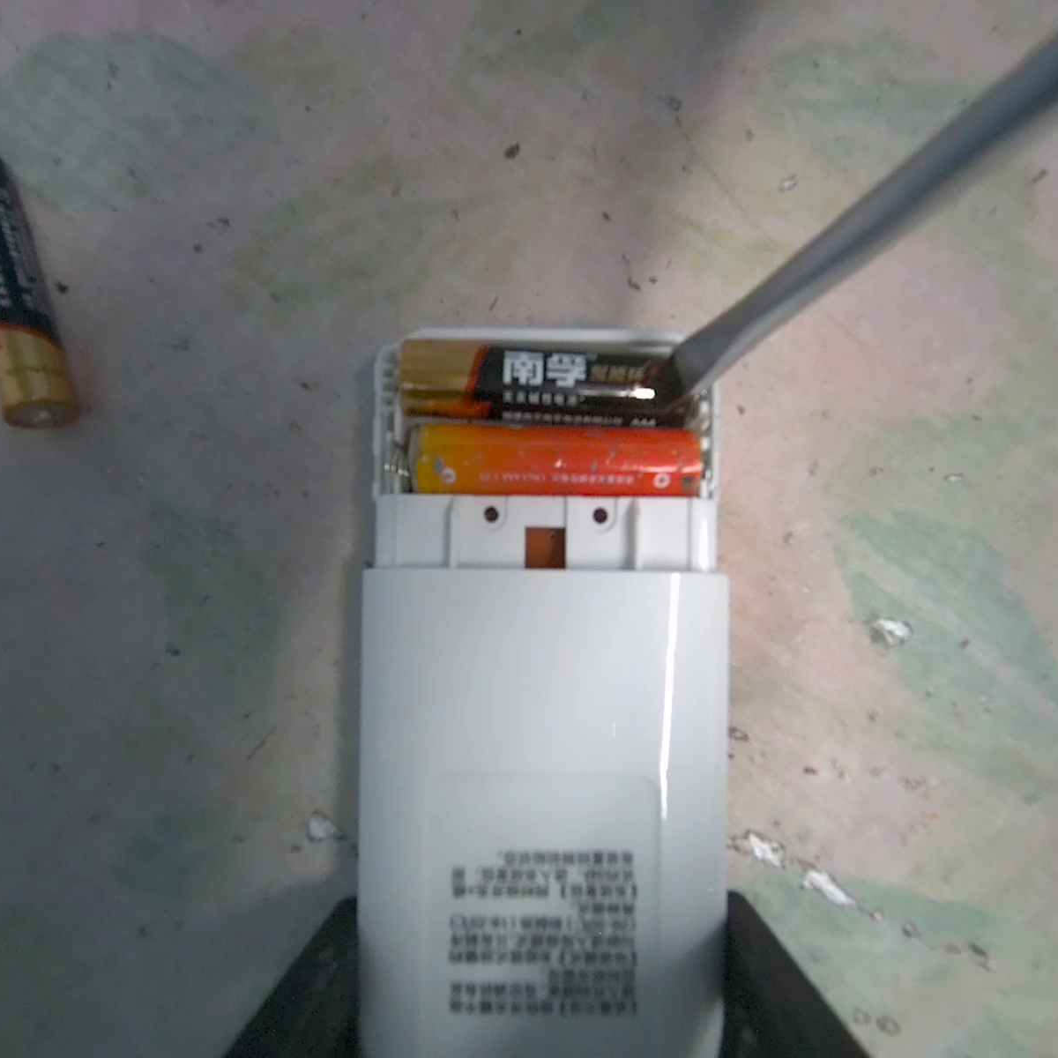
**Question:** In an upside-down mirrored copy of this picture, flipped only top to bottom, which half holds the black-and-gold battery seen at column 3, row 280: left or right?
**Answer:** left

**Question:** Reading the picture like a line of English text, which of the orange battery seen at column 491, row 460 or the black-and-gold battery seen at column 3, row 280 would you reach last?
**Answer:** the orange battery

